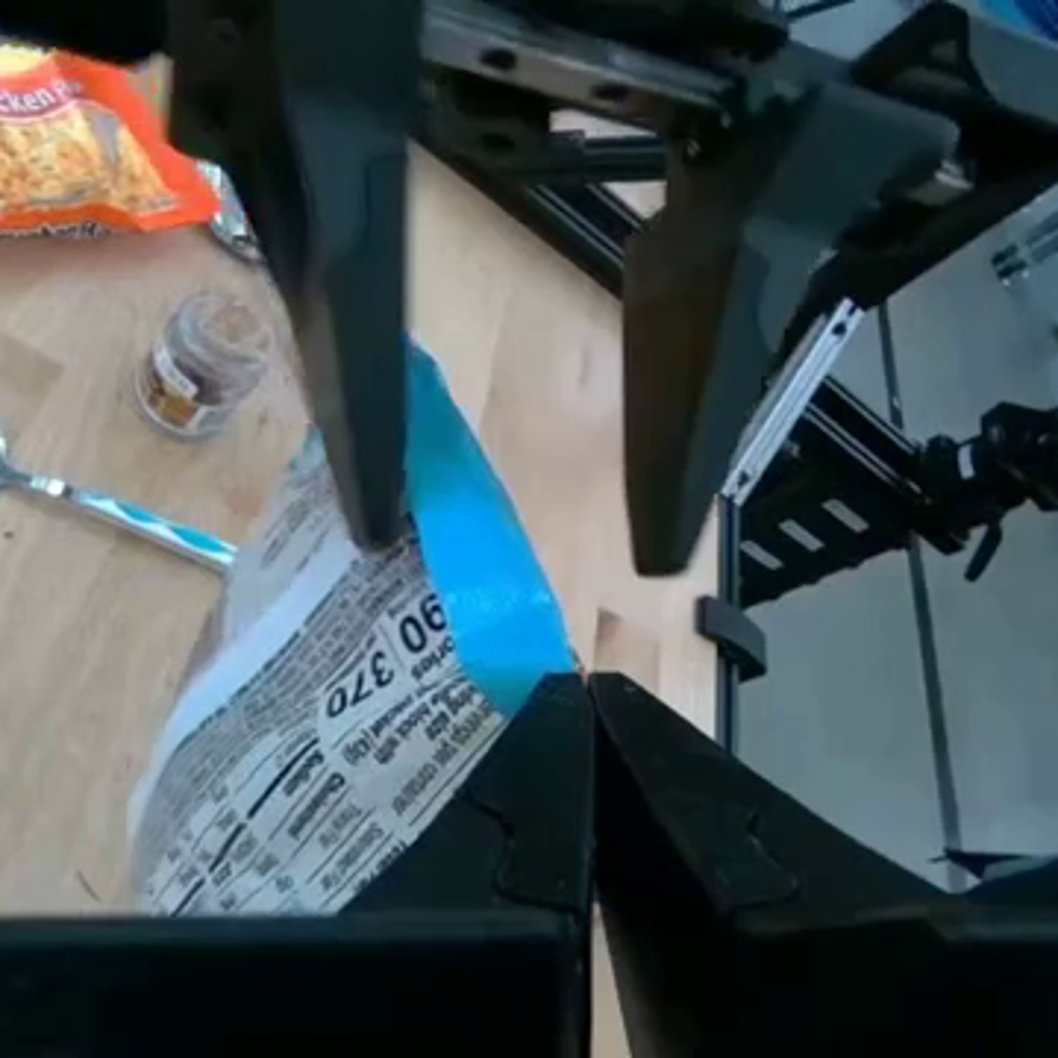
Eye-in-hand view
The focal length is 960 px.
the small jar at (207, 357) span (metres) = 0.061
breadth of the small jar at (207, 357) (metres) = 0.039
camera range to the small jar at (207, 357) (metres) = 0.355
